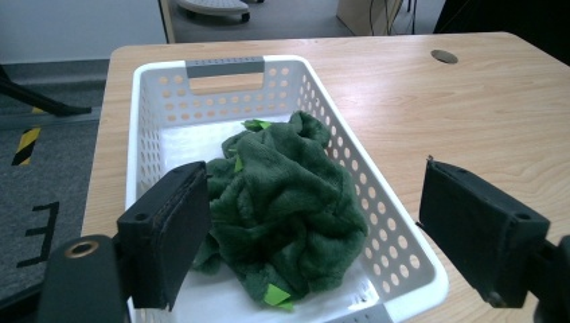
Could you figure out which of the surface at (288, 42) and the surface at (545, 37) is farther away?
The surface at (545, 37)

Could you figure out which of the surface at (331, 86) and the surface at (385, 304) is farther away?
The surface at (331, 86)

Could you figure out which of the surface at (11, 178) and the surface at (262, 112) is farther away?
The surface at (11, 178)

